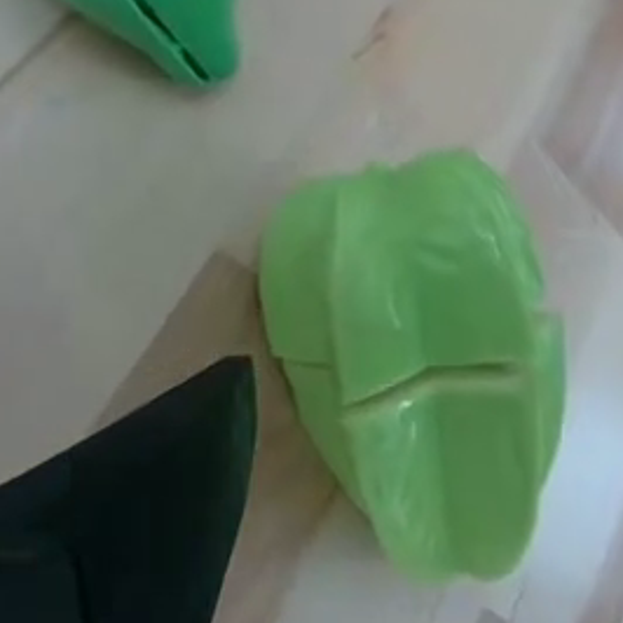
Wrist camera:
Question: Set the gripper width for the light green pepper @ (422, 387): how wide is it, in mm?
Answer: 46

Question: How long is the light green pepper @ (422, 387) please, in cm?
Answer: 7.3

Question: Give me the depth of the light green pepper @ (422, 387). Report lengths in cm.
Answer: 11.4

